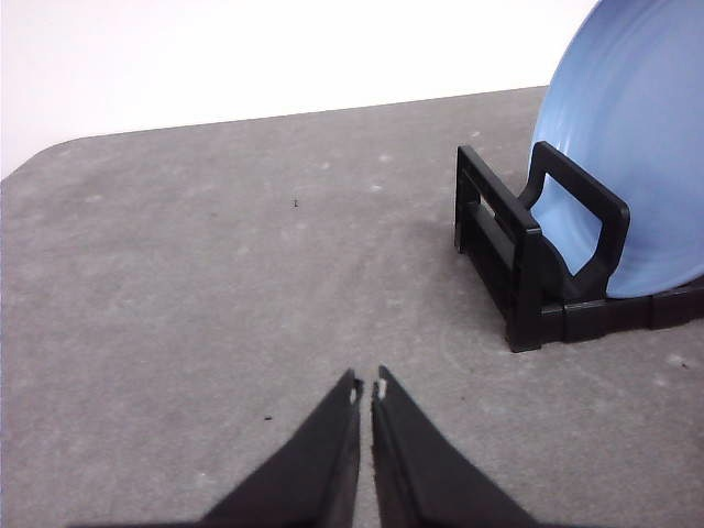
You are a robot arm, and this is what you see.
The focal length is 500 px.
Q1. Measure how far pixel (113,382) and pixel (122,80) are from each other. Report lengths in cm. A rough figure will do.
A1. 50 cm

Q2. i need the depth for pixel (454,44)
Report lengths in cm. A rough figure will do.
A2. 67 cm

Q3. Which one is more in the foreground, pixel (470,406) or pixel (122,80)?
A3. pixel (470,406)

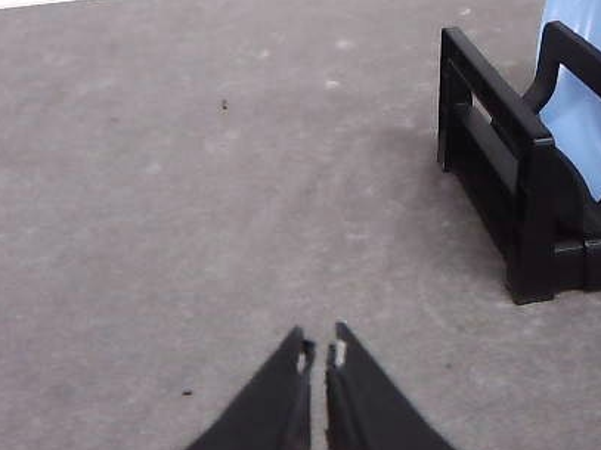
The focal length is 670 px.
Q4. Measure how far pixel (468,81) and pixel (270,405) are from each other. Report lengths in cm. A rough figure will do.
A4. 26 cm

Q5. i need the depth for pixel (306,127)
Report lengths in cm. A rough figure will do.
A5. 44 cm

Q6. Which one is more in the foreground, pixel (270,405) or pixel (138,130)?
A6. pixel (270,405)

